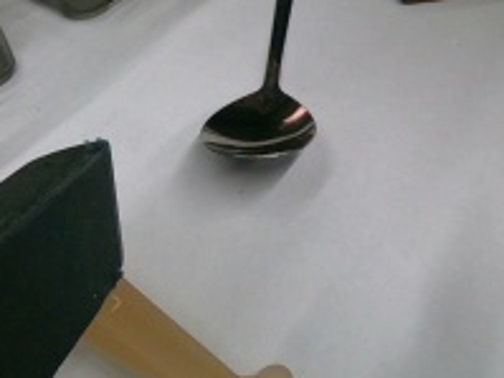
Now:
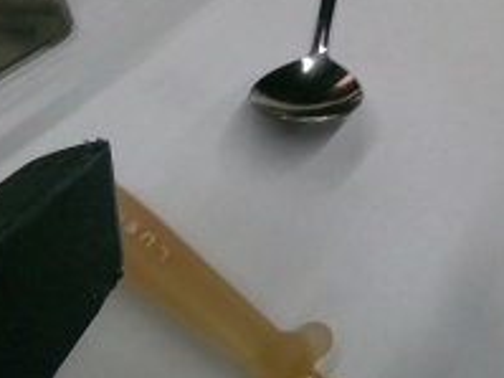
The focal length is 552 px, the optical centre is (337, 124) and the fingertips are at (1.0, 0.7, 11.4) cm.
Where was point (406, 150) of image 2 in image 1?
[361, 182]
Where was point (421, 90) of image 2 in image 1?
[374, 119]
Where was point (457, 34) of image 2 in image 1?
[406, 62]
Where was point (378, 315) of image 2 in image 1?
[339, 353]
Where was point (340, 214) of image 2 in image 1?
[296, 250]
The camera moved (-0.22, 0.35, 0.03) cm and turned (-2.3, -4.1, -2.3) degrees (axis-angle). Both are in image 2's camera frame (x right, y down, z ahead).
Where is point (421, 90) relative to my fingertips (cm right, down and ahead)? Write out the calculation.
Match in image 1: (374, 119)
Lens distortion: small
Corrected for the turn = (374, 119) rotated by (2.3, 4.1, 2.3) degrees = (415, 99)
Disparity in y = 99 - 90 = 9 px, too small to triangulate
Estimated depth: about 19.7 cm
Right of the camera = (x - centre x) * depth / focal length = (421 - 337) * 19.7 / 552 = 3.0 cm
Down from the camera = (y - centre y) * depth / focal length = (90 - 124) * 19.7 / 552 = -1.2 cm
From the fingertips = (right, down, depth) - fingertips = (3.0, -1.2, 19.7) - (1.0, 0.7, 11.4) = (2.0, -1.9, 8.3) cm
Between the fingers? no
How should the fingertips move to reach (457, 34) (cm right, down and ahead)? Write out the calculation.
Match in image 1: (406, 62)
Lens distortion: small
Corrected for the turn = (406, 62) rotated by (2.3, 4.1, 2.3) degrees = (450, 42)
Disparity in y = 42 - 34 = 8 px, too small to triangulate
Estimated depth: about 21.9 cm
Right of the camera = (x - centre x) * depth / focal length = (457 - 337) * 21.9 / 552 = 4.8 cm
Down from the camera = (y - centre y) * depth / focal length = (34 - 124) * 21.9 / 552 = -3.6 cm
From the fingertips = (right, down, depth) - fingertips = (4.8, -3.6, 21.9) - (1.0, 0.7, 11.4) = (3.8, -4.3, 10.5) cm
Between the fingers? no
